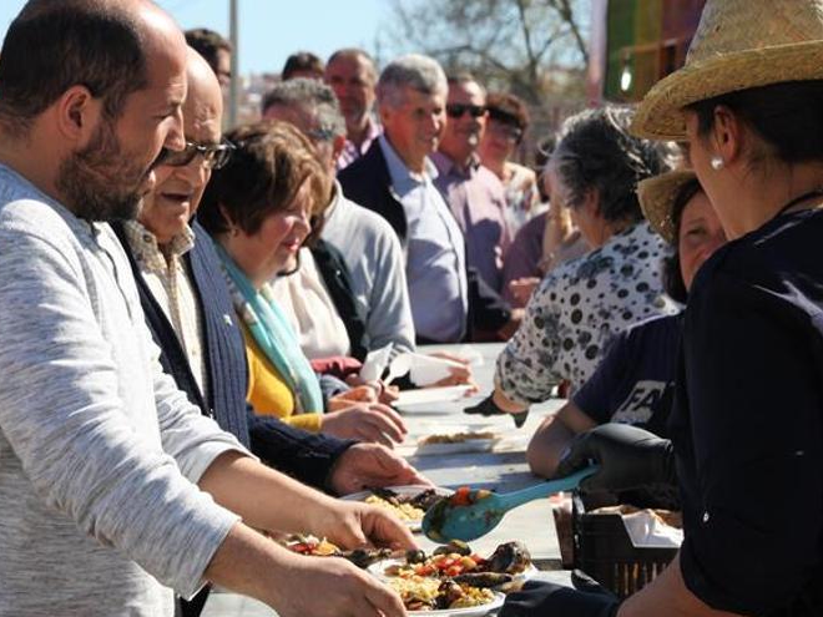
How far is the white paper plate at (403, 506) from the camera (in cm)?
346.6
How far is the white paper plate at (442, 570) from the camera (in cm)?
286.9
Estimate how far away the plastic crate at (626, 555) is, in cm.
292.8
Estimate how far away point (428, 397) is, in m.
5.258
